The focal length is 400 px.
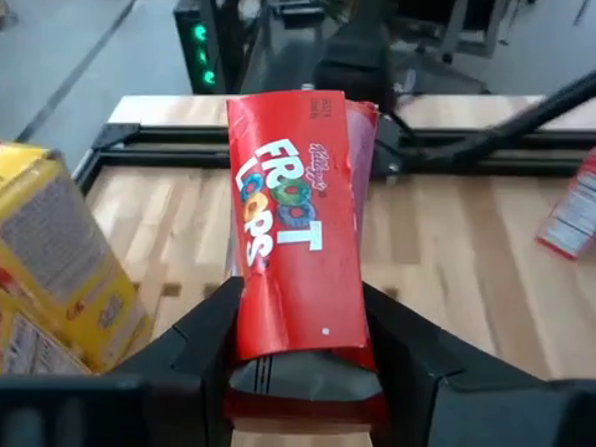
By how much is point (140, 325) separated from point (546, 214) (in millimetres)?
470

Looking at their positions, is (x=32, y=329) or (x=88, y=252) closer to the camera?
(x=32, y=329)

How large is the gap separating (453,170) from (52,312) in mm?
497

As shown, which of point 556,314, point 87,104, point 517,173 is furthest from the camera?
point 87,104

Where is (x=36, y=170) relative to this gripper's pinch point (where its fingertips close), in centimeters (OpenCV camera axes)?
(-9.5, -3.9, 2.8)

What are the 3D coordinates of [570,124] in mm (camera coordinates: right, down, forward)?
(360, -131, 565)

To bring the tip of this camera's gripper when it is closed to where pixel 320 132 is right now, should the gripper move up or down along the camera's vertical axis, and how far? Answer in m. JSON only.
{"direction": "up", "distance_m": 0.041}

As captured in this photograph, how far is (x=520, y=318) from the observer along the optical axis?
1.337 feet

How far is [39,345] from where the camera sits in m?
0.133

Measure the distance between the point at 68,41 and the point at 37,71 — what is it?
15.99 inches

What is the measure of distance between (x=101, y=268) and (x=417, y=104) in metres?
0.560

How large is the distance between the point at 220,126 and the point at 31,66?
2847 mm

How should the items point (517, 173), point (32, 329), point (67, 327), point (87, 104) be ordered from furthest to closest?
point (87, 104), point (517, 173), point (67, 327), point (32, 329)

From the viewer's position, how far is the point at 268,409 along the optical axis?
0.254ft

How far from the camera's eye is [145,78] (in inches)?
96.58

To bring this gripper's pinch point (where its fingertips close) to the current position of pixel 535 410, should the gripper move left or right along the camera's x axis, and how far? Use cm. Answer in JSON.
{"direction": "right", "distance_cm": 2.5}

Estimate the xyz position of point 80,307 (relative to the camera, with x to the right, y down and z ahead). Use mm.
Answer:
(-97, 37, 171)

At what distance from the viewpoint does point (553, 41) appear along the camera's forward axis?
2398mm

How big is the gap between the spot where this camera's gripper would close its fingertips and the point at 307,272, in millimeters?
32

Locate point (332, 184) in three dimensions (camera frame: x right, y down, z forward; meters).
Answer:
(0.007, -0.008, 0.088)

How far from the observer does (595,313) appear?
409 millimetres

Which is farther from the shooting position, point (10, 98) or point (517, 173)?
point (10, 98)

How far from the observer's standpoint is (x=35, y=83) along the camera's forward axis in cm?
250.2

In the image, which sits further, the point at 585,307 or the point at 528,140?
the point at 528,140

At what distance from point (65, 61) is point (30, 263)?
3.163 meters

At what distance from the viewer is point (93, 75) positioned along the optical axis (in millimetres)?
2533

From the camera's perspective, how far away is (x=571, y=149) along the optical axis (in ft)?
1.778
